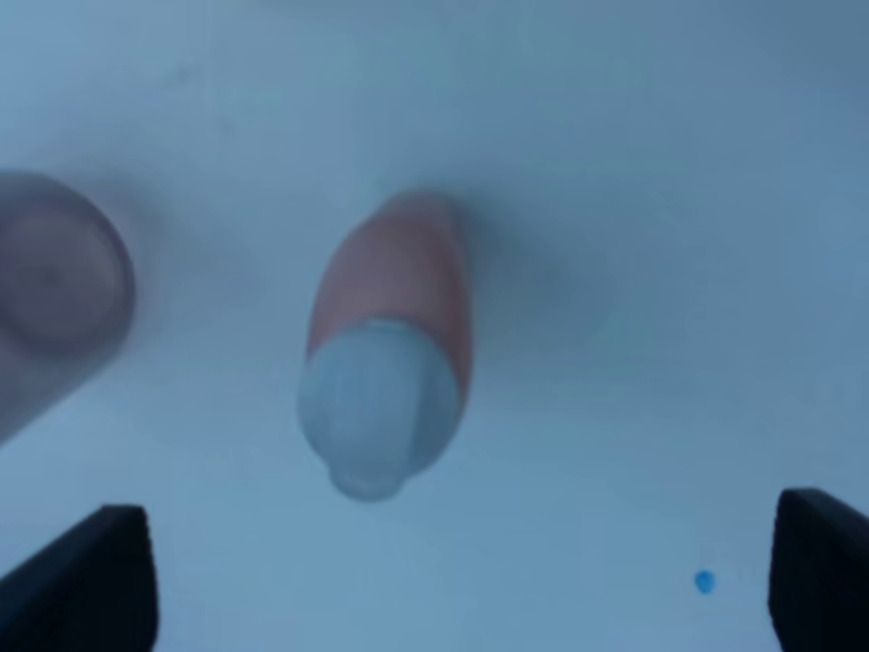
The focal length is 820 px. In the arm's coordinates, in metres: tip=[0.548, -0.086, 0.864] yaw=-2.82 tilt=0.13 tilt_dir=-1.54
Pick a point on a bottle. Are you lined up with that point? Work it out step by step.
Bottle: pixel (384, 386)
Going straight down, the gripper lands at: (428, 313)
Offset right in the image ≈ -0.012 m
Offset up in the image ≈ 0.015 m (measured parallel to the ground, though from here the point appears below the landing spot)
Image right, in the arm's axes = (cos(yaw), sin(yaw)) = (cos(-2.82), sin(-2.82)) = (-0.949, -0.316)
Image up, in the arm's axes = (-sin(yaw), cos(yaw)) = (0.316, -0.949)
Move = offset right × image right + offset up × image up = -0.012 × (-0.949, -0.316) + 0.015 × (0.316, -0.949) = (0.016, -0.010) m
Target = tip + move = (0.548, -0.086) + (0.016, -0.010) = (0.564, -0.096) m
Distance to move = √(0.016² + (-0.010)²) = 0.019 m
Lined up (within 0.02 m)? 0.019 < 0.02, so yes
